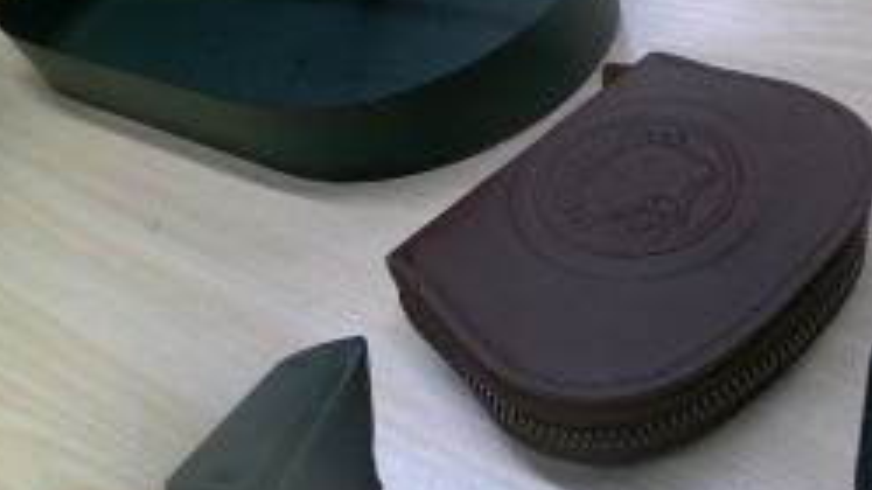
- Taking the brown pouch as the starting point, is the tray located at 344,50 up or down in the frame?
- up
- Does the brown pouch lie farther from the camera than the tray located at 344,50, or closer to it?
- closer
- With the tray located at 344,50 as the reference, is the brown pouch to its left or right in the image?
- right
